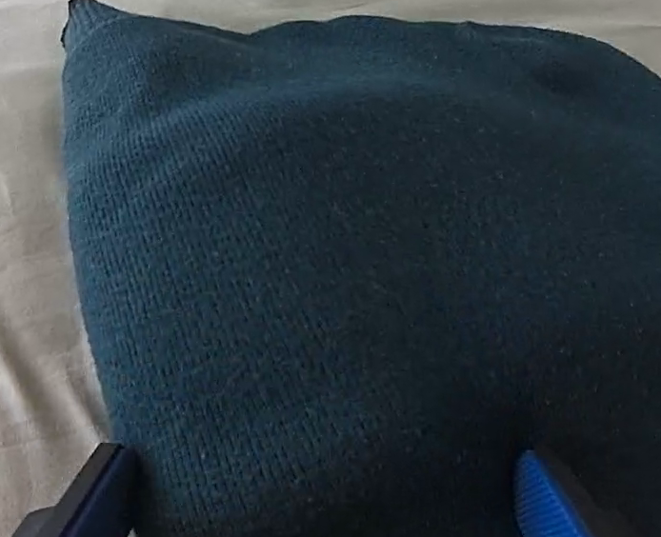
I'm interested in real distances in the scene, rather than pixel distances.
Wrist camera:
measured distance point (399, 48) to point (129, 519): 20.0 centimetres
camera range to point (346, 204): 14.4 centimetres
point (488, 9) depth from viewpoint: 33.7 centimetres
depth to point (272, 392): 11.2 centimetres
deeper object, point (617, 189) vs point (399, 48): point (399, 48)
